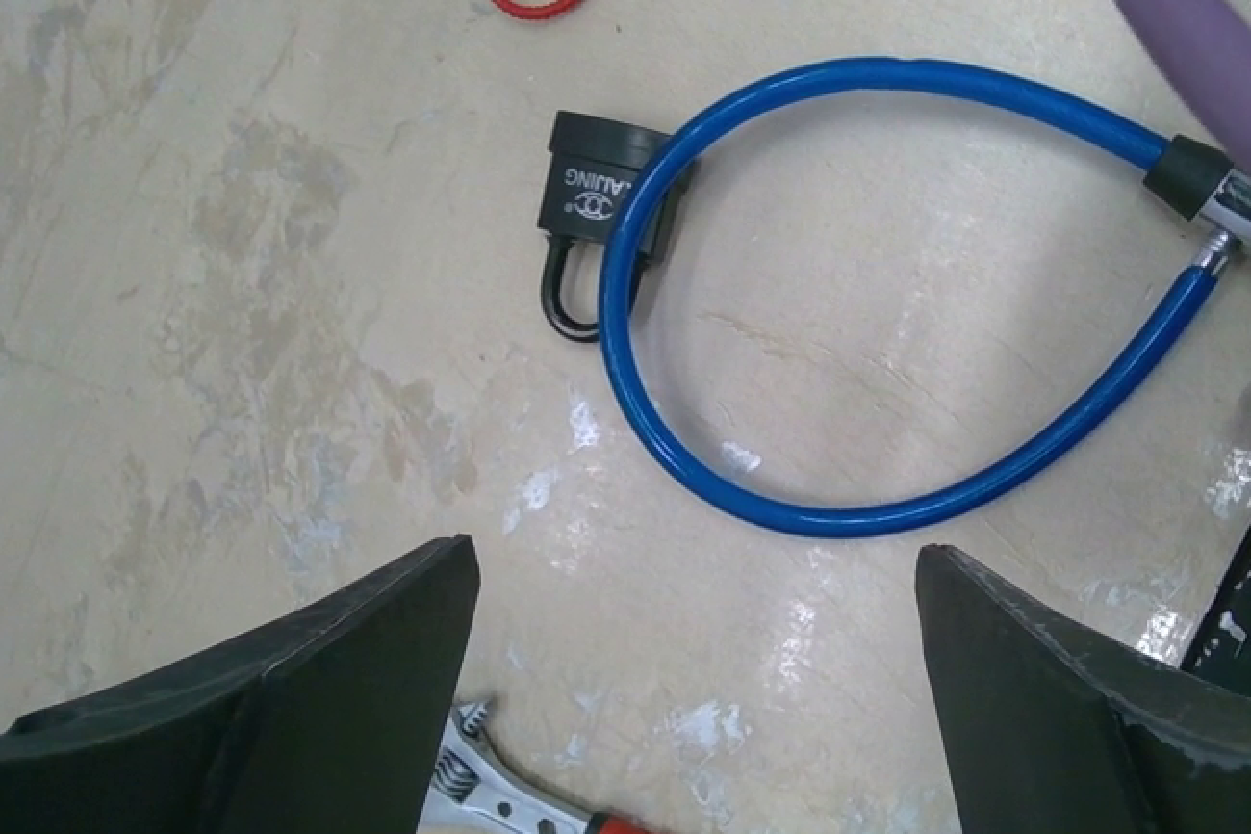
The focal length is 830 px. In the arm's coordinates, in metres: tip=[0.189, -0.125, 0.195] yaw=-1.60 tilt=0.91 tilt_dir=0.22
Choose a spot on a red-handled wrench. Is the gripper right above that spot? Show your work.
Red-handled wrench: pixel (476, 781)
Where the gripper would land: (854, 499)
Error right in the picture ≈ -0.162 m
Error up in the picture ≈ -0.126 m
Picture right, in the arm's axes = (cos(yaw), sin(yaw)) = (cos(-1.60), sin(-1.60)) = (-0.029, -1.000)
Picture up, in the arm's axes = (-sin(yaw), cos(yaw)) = (1.000, -0.029)
Move = error right × picture right + error up × picture up = -0.162 × (-0.029, -1.000) + (-0.126) × (1.000, -0.029) = (-0.121, 0.166) m
Goal = tip + move = (0.189, -0.125) + (-0.121, 0.166) = (0.068, 0.041) m
Length of the move = √((-0.121)² + 0.166²) = 0.205 m
Lined up (within 0.02 m)? 0.205 ≥ 0.02, so no
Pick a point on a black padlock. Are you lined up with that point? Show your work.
Black padlock: pixel (601, 147)
Where the gripper would land: (854, 499)
Error right in the picture ≈ -0.094 m
Error up in the picture ≈ 0.136 m
Picture right, in the arm's axes = (cos(yaw), sin(yaw)) = (cos(-1.60), sin(-1.60)) = (-0.029, -1.000)
Picture up, in the arm's axes = (-sin(yaw), cos(yaw)) = (1.000, -0.029)
Move = error right × picture right + error up × picture up = -0.094 × (-0.029, -1.000) + 0.136 × (1.000, -0.029) = (0.139, 0.090) m
Goal = tip + move = (0.189, -0.125) + (0.139, 0.090) = (0.328, -0.035) m
Length of the move = √(0.139² + 0.090²) = 0.166 m
Lined up (within 0.02 m)? 0.166 ≥ 0.02, so no
